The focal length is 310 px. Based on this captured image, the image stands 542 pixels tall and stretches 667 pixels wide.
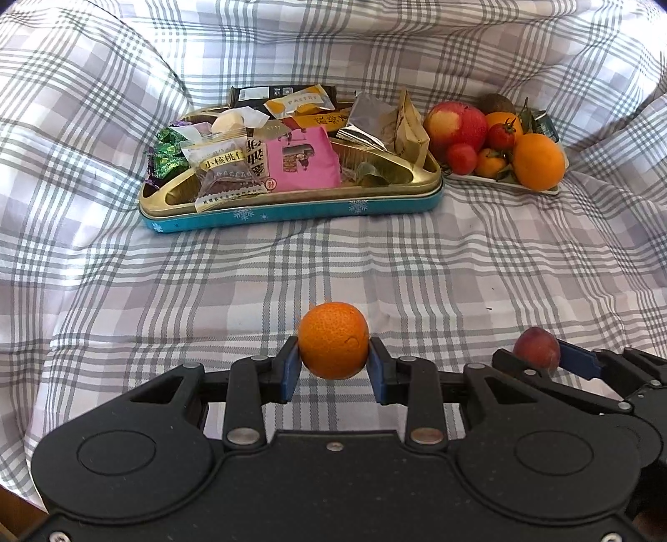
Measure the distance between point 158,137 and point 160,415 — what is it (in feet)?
1.09

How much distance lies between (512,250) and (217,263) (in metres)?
0.26

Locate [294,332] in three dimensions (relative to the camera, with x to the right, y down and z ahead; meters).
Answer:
(-0.028, 0.040, 0.204)

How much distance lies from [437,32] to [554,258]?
0.969 ft

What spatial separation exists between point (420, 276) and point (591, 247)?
0.766ft

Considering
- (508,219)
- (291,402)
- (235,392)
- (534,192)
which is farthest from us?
(534,192)

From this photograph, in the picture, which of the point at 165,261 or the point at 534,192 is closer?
the point at 165,261

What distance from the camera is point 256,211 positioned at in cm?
25.2

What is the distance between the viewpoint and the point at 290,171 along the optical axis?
259 millimetres

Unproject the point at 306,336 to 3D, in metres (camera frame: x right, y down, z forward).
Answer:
(-0.014, 0.028, 0.134)

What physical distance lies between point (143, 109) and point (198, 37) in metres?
0.12

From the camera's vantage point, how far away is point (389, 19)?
244 mm

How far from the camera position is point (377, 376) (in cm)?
10.8

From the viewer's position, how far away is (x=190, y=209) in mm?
243

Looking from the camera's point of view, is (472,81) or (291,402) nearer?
(291,402)

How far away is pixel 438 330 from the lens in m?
0.21

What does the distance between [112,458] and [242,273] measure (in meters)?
0.19

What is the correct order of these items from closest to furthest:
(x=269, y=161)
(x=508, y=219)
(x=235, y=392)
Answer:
1. (x=235, y=392)
2. (x=269, y=161)
3. (x=508, y=219)

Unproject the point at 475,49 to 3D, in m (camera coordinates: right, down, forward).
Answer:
(0.184, -0.299, 0.306)

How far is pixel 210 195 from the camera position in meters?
0.23

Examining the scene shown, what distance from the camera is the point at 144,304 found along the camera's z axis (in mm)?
210

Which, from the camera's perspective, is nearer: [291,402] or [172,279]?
[291,402]

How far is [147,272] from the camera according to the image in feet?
0.76
